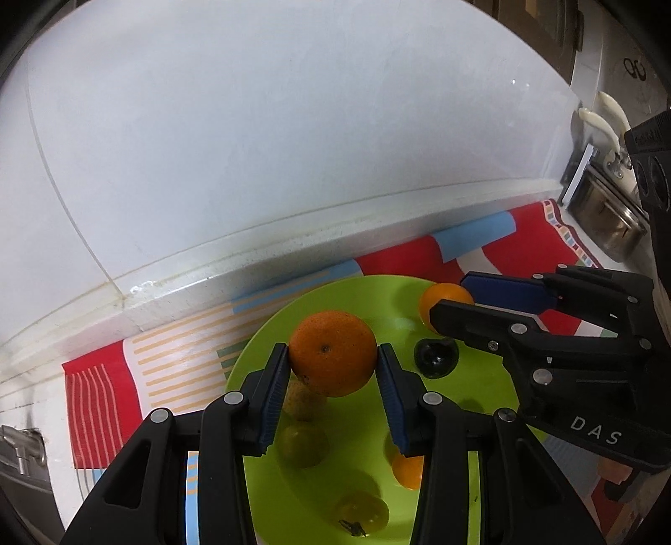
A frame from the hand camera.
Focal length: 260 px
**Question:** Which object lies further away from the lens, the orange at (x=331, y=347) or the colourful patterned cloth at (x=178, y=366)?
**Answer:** the colourful patterned cloth

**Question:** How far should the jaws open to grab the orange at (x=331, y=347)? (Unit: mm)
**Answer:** 37 millimetres

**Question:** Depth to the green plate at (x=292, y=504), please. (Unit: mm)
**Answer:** 101 millimetres

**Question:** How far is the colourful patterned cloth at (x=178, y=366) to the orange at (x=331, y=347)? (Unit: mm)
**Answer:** 126 millimetres

